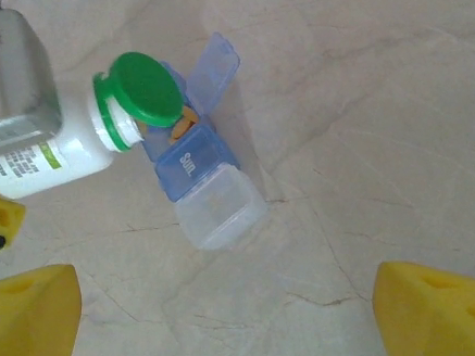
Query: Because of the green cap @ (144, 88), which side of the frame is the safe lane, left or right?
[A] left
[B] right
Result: [B]
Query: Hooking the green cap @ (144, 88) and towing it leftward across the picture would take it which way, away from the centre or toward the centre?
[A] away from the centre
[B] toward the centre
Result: [A]
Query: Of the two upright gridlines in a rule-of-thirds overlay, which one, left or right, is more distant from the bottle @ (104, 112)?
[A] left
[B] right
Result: [B]
